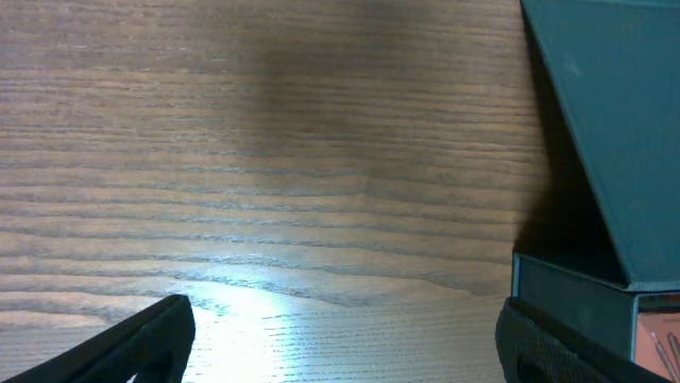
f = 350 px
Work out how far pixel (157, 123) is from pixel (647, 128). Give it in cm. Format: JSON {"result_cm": 27.2}
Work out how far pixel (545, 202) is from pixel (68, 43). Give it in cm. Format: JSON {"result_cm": 30.1}
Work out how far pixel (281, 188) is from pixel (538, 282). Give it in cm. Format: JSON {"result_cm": 16.5}
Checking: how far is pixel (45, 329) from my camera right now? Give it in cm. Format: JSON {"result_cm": 19.0}
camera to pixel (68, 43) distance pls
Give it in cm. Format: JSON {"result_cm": 18.5}
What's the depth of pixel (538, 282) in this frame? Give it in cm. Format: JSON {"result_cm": 20.8}
